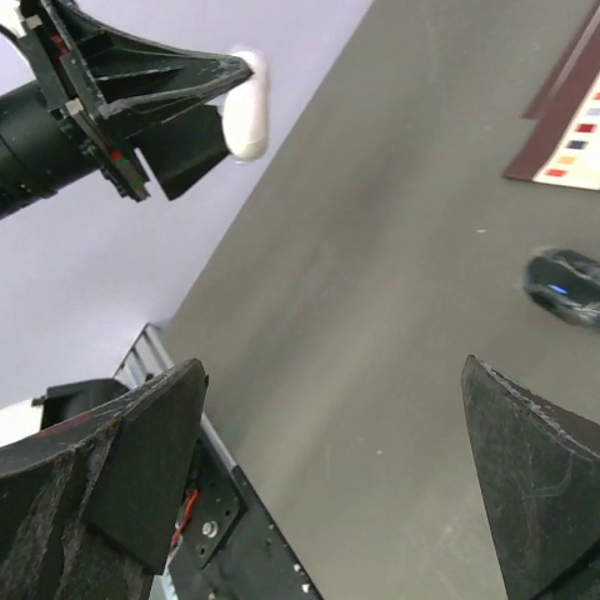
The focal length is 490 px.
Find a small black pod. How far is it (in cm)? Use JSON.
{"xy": [573, 286], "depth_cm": 28.2}
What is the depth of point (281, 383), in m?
0.466
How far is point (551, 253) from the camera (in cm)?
30.4
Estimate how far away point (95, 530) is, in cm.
8.3
